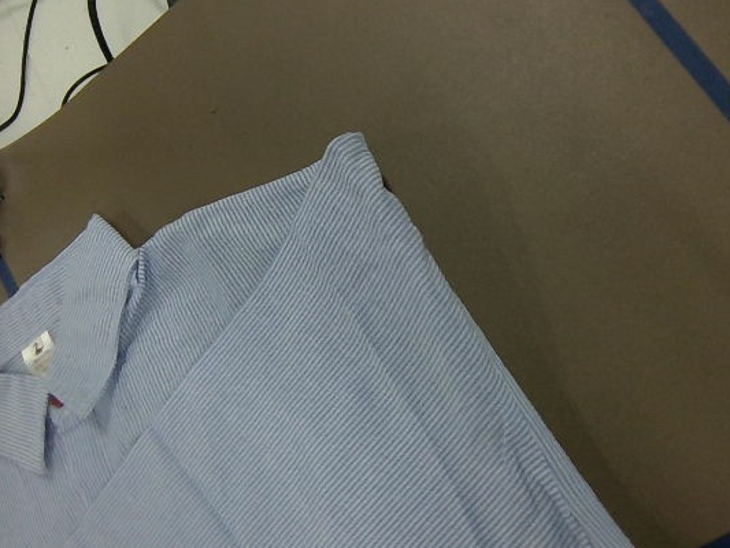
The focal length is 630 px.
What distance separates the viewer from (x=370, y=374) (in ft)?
1.037

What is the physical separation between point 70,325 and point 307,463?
0.178m

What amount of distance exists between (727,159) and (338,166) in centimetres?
17.3

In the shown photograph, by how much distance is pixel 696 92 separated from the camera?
0.276 meters

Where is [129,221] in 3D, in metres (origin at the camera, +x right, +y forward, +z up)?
(-0.145, 0.393, 0.033)

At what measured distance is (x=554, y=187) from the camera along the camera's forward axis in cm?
29.6

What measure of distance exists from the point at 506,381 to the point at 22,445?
1.000 feet

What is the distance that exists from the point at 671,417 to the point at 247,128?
0.265 meters

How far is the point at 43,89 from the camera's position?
1.889 feet

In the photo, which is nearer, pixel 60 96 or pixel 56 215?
pixel 56 215

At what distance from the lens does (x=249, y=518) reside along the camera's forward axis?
1.105 feet

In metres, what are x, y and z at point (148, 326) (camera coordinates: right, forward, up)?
(-0.128, 0.380, -0.031)

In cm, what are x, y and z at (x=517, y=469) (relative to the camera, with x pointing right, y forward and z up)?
(6.8, 28.5, -8.8)

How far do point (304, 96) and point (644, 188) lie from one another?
0.185m

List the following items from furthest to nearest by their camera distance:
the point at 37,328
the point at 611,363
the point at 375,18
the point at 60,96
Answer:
the point at 60,96, the point at 37,328, the point at 375,18, the point at 611,363

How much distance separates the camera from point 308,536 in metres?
0.322

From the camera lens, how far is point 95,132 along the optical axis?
40.9 cm

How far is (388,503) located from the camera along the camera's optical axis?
310 mm

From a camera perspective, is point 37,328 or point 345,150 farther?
point 37,328

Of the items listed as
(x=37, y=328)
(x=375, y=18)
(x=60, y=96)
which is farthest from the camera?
(x=60, y=96)

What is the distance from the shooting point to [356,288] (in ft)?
1.026

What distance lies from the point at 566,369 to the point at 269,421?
0.155m

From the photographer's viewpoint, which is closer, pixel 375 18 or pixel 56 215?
pixel 375 18
